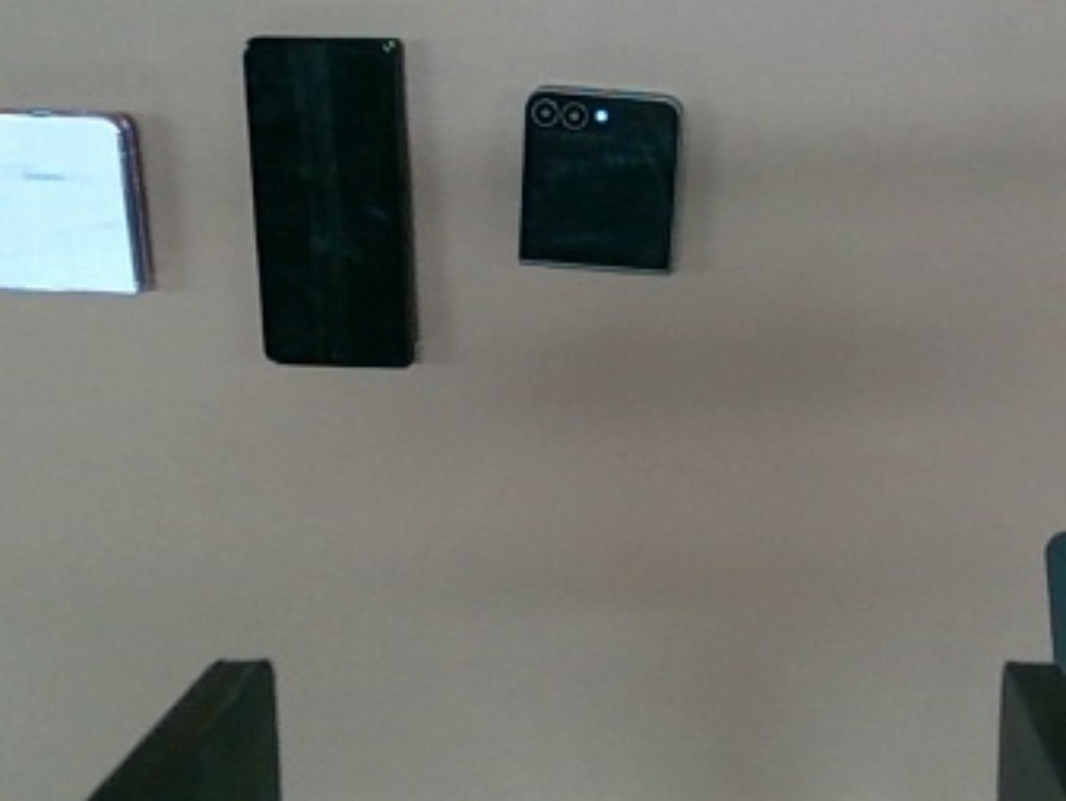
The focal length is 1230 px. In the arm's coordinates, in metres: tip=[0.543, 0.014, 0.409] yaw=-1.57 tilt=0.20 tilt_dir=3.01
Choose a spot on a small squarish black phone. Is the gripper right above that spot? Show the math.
Small squarish black phone: at (599, 182)
Spot straight below the gripper: (719, 104)
Error right in the picture: about -0.056 m
Error up in the picture: about -0.036 m
Picture right, in the arm's axes = (cos(yaw), sin(yaw)) = (cos(-1.57), sin(-1.57)) = (0.001, -1.000)
Picture up, in the arm's axes = (-sin(yaw), cos(yaw)) = (1.000, 0.001)
Move = error right * picture right + error up * picture up = -0.056 * (0.001, -1.000) + (-0.036) * (1.000, 0.001) = (-0.036, 0.056) m
Target = tip + move = (0.543, 0.014) + (-0.036, 0.056) = (0.507, 0.070) m
Distance to move = sqrt((-0.036)^2 + 0.056^2) = 0.067 m
Lined up (within 0.02 m)? 0.067 >= 0.02, so no
